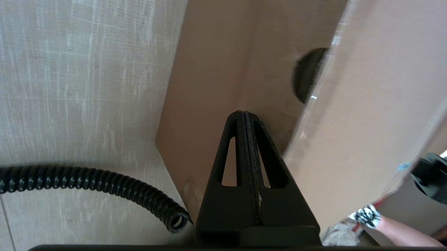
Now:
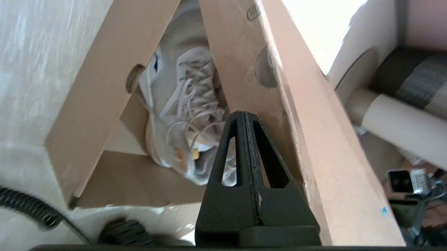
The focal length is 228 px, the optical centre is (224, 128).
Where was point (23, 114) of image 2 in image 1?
[120, 73]
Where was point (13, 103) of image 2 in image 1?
[109, 59]
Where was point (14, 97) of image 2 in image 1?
[110, 50]
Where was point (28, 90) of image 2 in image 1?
[124, 39]
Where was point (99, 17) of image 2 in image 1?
out of view
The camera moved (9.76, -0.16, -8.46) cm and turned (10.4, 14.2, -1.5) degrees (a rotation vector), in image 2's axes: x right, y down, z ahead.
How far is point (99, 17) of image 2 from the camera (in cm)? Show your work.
In image 1: out of view, so can't triangulate
Depth: about 26.1 cm
